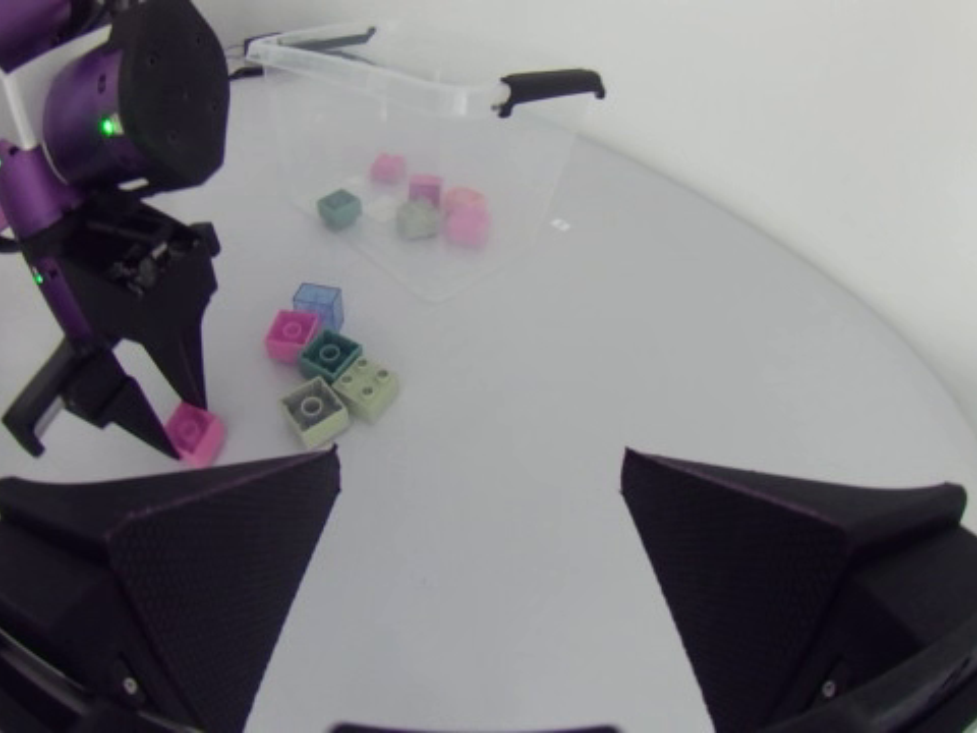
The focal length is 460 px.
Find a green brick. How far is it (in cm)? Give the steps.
Position in the image: (367, 385)
Endpoints: (348, 407), (387, 368)
Size in the image = sqrt((387 - 348)^2 + (407 - 368)^2) = 55 px
Physical size ≈ 3.5 cm
Depth = focal length * physical size / size in the image = 460 * 3.5 / 55 = 29.3 cm
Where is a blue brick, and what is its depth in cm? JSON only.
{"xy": [316, 298], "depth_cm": 30.8}
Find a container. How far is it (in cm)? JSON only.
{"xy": [426, 115], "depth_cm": 22.5}
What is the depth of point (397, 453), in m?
0.270
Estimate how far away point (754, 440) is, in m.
0.306
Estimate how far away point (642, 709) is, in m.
0.175
